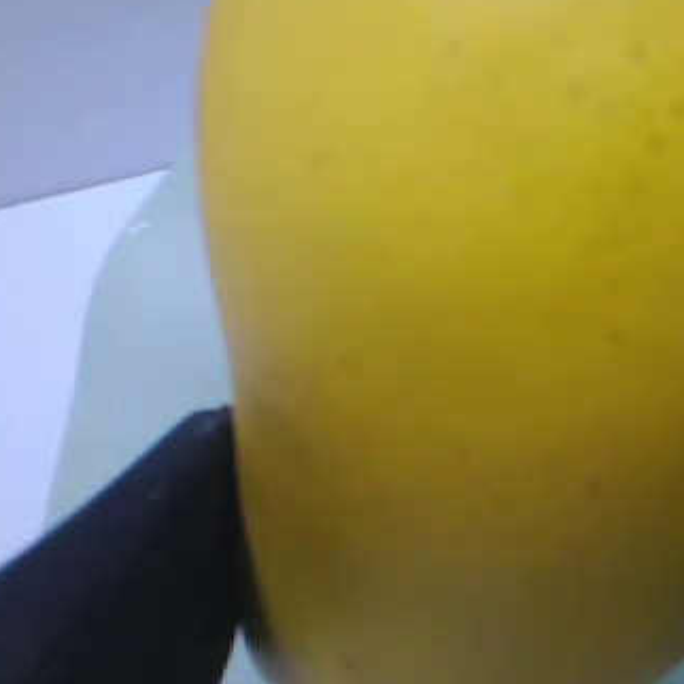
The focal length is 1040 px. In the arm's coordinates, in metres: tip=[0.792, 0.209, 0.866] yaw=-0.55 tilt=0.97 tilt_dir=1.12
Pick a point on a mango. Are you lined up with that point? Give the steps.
Mango: pixel (557, 224)
Spot straight below the gripper: (506, 515)
Gap right in the image ≈ 0.010 m
Gap up in the image ≈ 0.000 m
Image right, in the arm's axes = (cos(yaw), sin(yaw)) = (cos(-0.55), sin(-0.55)) = (0.853, -0.523)
Image up, in the arm's axes = (-sin(yaw), cos(yaw)) = (0.523, 0.853)
Move = gap right × image right + gap up × image up = 0.010 × (0.853, -0.523) + 0.000 × (0.523, 0.853) = (0.009, -0.005) m
Target = tip + move = (0.792, 0.209) + (0.009, -0.005) = (0.801, 0.204) m
Length of the move = √(0.009² + (-0.005)²) = 0.010 m
Lined up (within 0.02 m)? 0.010 < 0.02, so yes
